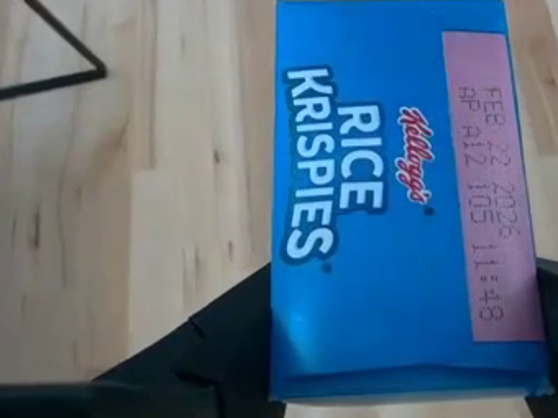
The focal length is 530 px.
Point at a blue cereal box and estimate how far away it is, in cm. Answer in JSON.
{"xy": [401, 190], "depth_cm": 8.7}
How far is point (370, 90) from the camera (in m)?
0.094
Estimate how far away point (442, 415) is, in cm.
33.6
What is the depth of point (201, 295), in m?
0.386
